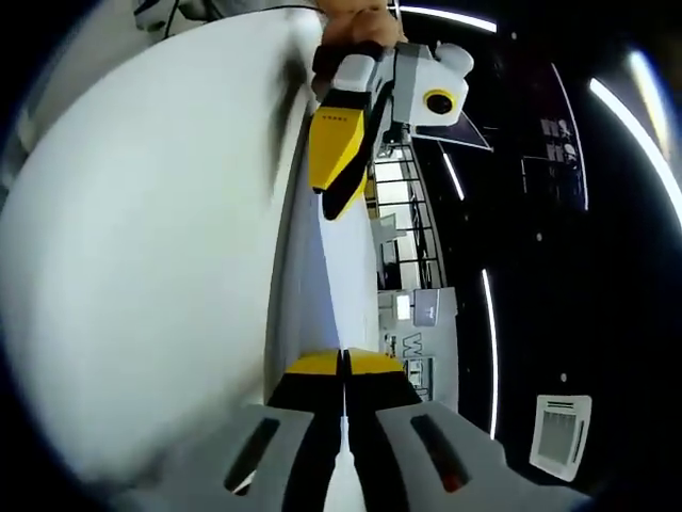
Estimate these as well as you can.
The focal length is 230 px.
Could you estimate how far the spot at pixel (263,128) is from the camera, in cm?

The spot at pixel (263,128) sits about 10.6 cm away.

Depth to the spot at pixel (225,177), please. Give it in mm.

Its depth is about 76 mm.

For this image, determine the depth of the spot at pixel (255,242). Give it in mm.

Around 98 mm.

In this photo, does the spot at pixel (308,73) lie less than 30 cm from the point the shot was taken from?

yes

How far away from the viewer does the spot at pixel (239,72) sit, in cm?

Looks like 7.5 cm.

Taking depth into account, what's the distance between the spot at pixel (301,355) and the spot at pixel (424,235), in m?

Somewhere around 5.716 m.

